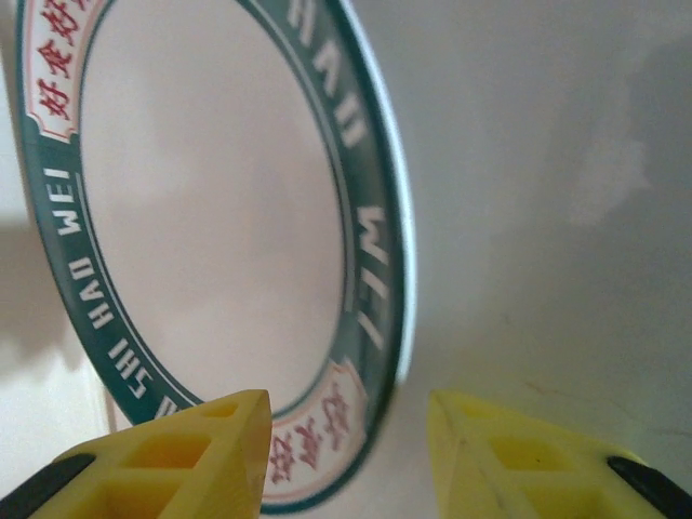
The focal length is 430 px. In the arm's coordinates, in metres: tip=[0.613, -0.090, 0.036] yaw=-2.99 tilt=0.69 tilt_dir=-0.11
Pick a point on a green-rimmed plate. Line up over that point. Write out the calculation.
Green-rimmed plate: at (205, 216)
Spot straight below the gripper: (355, 407)
Gap right in the image ~ -0.054 m
Gap up in the image ~ 0.037 m
Image right, in the arm's axes = (cos(yaw), sin(yaw)) = (cos(-2.99), sin(-2.99)) = (-0.989, -0.151)
Image up, in the arm's axes = (-sin(yaw), cos(yaw)) = (0.151, -0.989)
Move = gap right * image right + gap up * image up = -0.054 * (-0.989, -0.151) + 0.037 * (0.151, -0.989) = (0.059, -0.028) m
Target = tip + move = (0.613, -0.090) + (0.059, -0.028) = (0.672, -0.118) m
Length of the move = sqrt(0.059**2 + (-0.028)**2) = 0.065 m
Lined up to begin with (within 0.02 m)? 0.065 >= 0.02, so no
